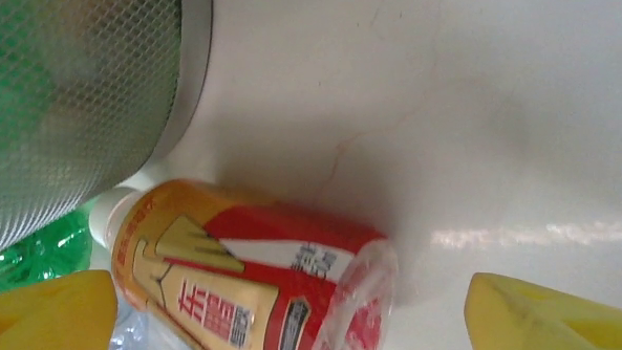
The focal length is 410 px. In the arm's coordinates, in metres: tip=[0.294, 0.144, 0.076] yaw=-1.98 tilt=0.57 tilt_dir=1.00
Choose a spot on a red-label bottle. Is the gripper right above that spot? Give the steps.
Red-label bottle: at (251, 296)
Going straight down, the gripper lands at: (387, 186)
Offset right in the image ~ -0.019 m
Offset up in the image ~ -0.018 m
Image right, in the arm's axes = (cos(yaw), sin(yaw)) = (cos(-1.98), sin(-1.98)) = (-0.398, -0.917)
Image up, in the arm's axes = (-sin(yaw), cos(yaw)) = (0.917, -0.398)
Move = offset right * image right + offset up * image up = -0.019 * (-0.398, -0.917) + (-0.018) * (0.917, -0.398) = (-0.009, 0.025) m
New position = tip + move = (0.294, 0.144) + (-0.009, 0.025) = (0.285, 0.169) m
Length of the move = sqrt((-0.009)**2 + 0.025**2) = 0.027 m
Lined up (within 0.02 m)? 0.027 >= 0.02, so no
